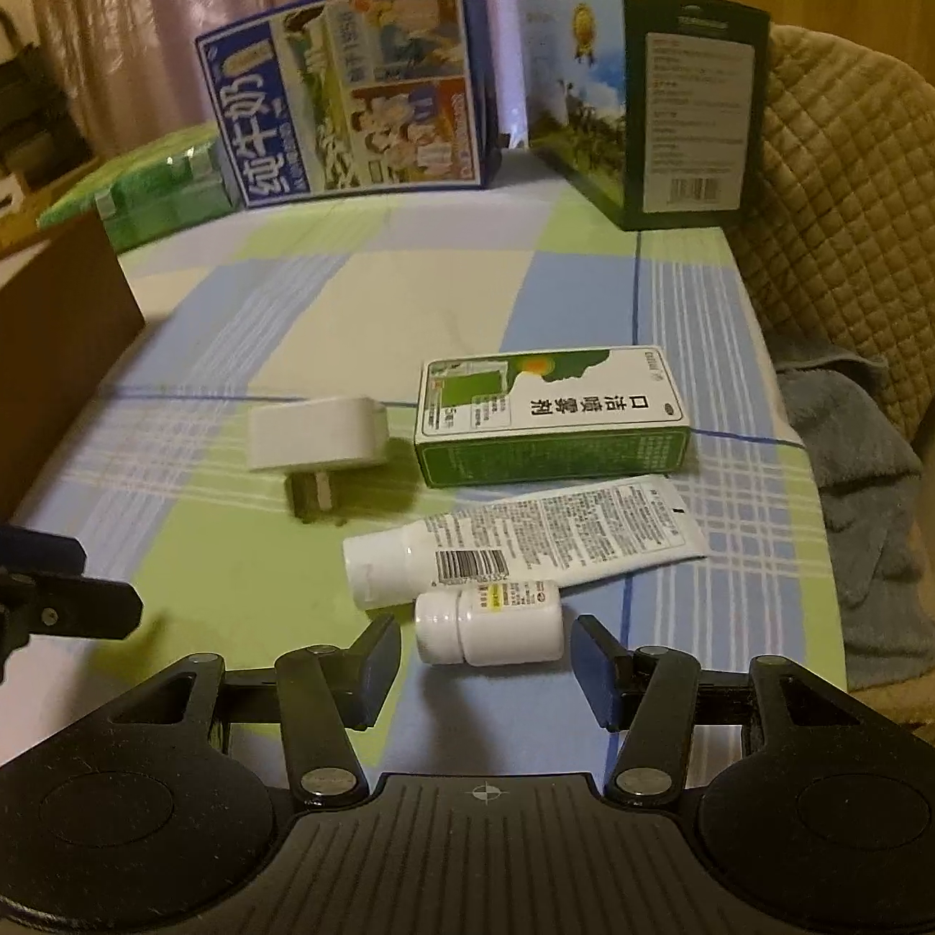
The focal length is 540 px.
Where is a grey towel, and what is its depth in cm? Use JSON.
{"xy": [861, 488], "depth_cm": 48.7}
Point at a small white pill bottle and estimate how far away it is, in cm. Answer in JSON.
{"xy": [487, 623], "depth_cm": 16.8}
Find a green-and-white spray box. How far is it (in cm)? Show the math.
Location: (549, 417)
Edges: (417, 424), (681, 407)
Size in the image = √((681 − 417)² + (424 − 407)²) = 265 px
Actual size ≈ 11.2 cm
Distance = focal length × actual size / size in the image = 540 × 11.2 / 265 = 22.8 cm
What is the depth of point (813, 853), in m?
0.040
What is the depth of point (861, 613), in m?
0.461
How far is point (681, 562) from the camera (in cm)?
20.4
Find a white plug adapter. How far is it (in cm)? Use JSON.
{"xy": [318, 435], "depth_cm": 20.5}
